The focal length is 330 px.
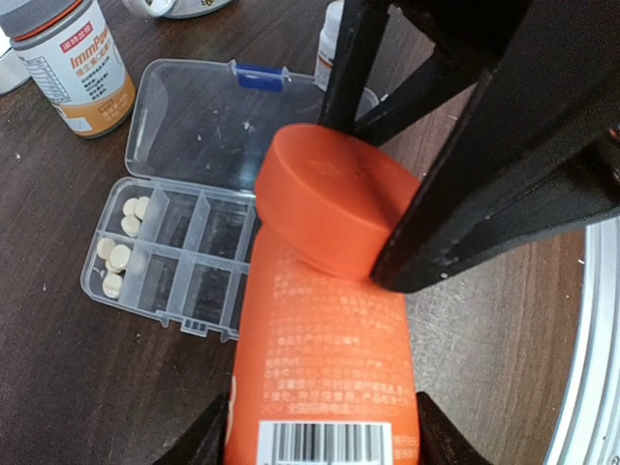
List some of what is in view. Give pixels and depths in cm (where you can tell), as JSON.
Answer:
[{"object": "orange bottle", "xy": [325, 350], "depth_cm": 6.8}, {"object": "clear pill box", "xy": [196, 221]}, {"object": "orange label", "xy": [78, 63], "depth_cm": 12.1}]

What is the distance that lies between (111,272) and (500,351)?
0.708 ft

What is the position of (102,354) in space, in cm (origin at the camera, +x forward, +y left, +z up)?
(13.6, 11.1, -5.7)

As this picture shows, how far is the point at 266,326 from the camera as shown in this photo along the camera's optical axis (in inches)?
2.98

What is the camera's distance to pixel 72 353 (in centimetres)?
13.3

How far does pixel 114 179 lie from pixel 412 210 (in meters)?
0.18

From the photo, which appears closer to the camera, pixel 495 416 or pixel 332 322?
pixel 332 322

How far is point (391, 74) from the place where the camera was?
0.22 metres

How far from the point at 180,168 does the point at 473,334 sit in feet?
0.61

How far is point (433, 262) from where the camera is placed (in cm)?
6.9

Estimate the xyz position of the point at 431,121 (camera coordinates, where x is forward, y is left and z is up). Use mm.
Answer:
(204, -77, 83)

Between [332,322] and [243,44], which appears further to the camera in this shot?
[243,44]

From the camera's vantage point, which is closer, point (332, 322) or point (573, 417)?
point (332, 322)

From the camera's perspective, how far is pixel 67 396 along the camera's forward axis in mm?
125

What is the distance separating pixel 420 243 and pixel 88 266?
17.0 cm

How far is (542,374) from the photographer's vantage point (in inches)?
6.09

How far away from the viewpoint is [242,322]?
0.281ft

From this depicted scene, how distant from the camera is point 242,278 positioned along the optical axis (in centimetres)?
15.6
